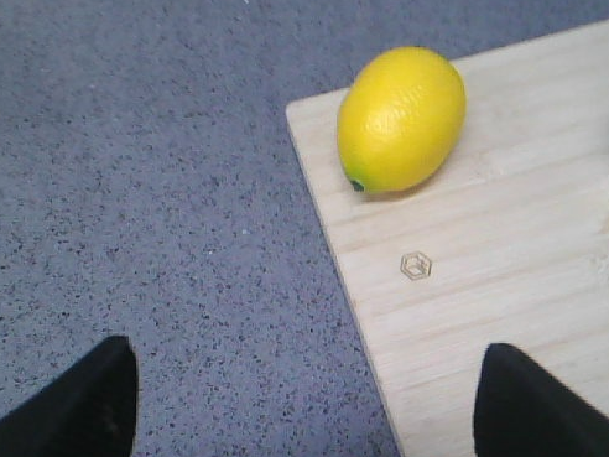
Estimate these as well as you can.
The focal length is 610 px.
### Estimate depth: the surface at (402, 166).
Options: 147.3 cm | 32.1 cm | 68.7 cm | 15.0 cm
32.1 cm

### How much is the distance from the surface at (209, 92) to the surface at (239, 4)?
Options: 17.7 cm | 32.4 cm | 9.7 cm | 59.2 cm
9.7 cm

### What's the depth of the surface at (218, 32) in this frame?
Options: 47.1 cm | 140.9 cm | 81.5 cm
47.1 cm

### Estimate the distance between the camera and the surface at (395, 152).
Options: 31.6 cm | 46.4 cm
31.6 cm

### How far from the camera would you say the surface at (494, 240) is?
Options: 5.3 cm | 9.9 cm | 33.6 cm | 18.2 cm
33.6 cm

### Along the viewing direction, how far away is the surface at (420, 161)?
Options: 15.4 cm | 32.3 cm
32.3 cm

